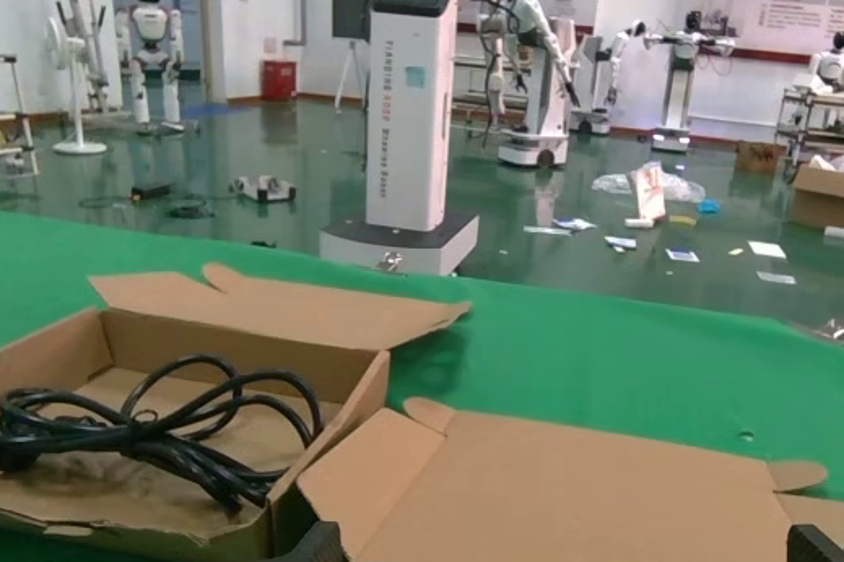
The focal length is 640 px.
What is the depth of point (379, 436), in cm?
40.6
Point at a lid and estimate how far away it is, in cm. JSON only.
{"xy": [272, 307], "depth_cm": 64.1}
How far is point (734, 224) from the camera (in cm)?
441.3
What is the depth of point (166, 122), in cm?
557.0
